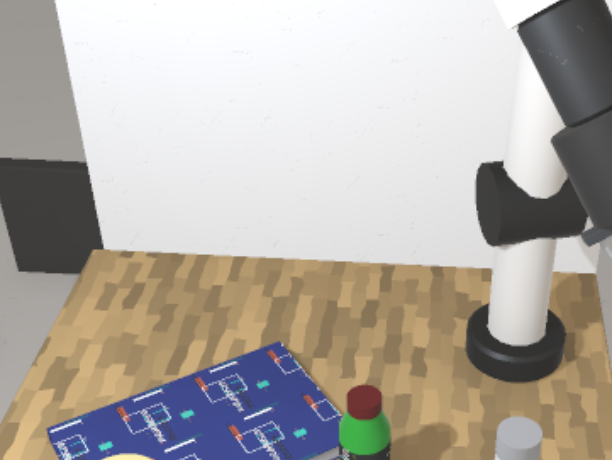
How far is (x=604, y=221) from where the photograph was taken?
0.585 meters

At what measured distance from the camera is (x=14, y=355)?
220.0 centimetres

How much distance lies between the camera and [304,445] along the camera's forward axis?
3.083ft

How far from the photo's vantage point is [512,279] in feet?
3.189

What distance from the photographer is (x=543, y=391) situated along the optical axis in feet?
3.301

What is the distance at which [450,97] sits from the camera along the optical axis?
113.4 centimetres

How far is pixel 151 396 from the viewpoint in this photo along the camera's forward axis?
1.007 m

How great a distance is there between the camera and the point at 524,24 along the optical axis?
58.5 cm
